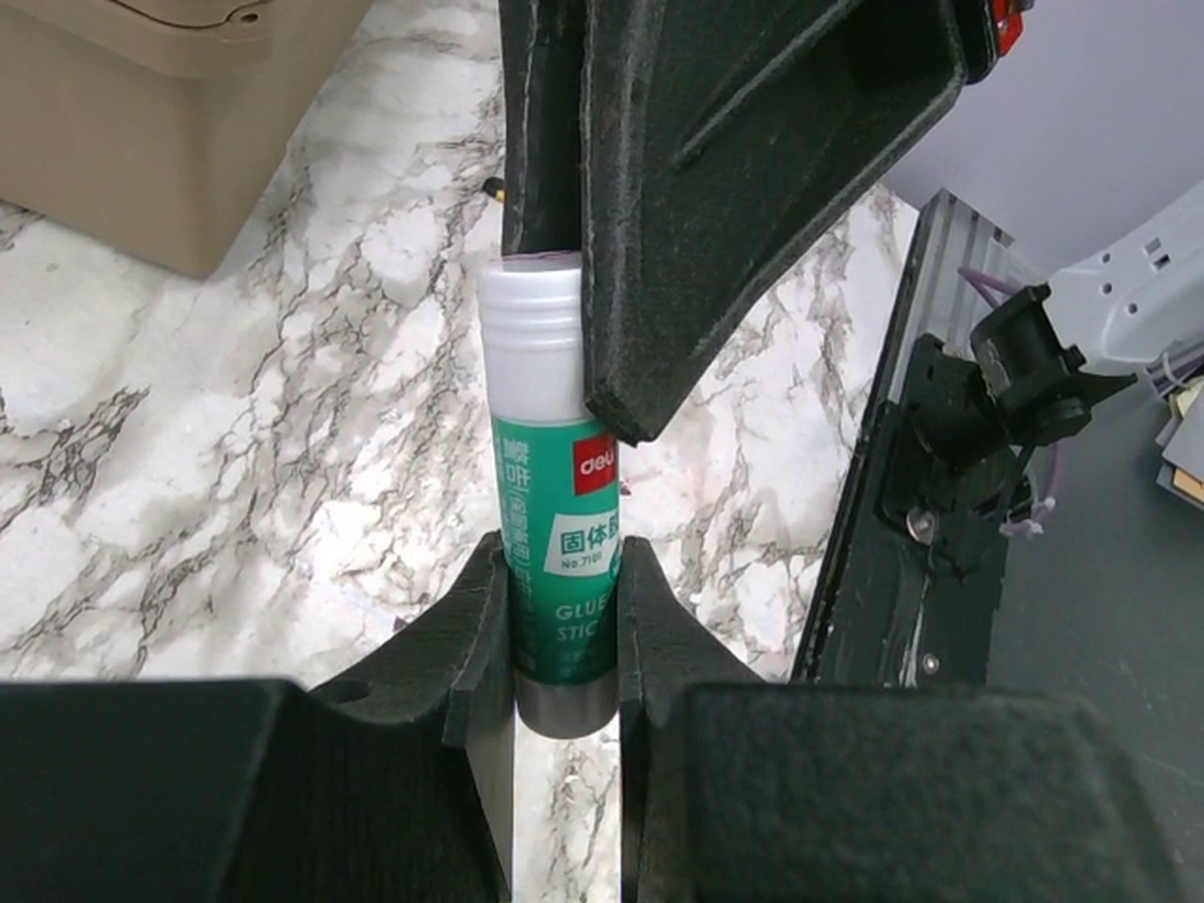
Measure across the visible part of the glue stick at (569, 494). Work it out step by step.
True span ≈ 1.8 cm
Endpoints: (501, 501), (617, 490)
Span in the image = √((617 - 501)² + (501 - 490)²) = 117 px
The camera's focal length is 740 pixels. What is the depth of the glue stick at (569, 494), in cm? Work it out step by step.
Depth = focal length × true span / span in the image = 740 × 1.8 / 117 = 11.4 cm
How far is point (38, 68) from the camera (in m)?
0.279
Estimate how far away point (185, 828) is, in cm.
2.9
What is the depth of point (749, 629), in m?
0.440
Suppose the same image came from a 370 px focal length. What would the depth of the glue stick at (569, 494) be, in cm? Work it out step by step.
Depth = focal length × true span / span in the image = 370 × 1.8 / 117 = 5.7 cm
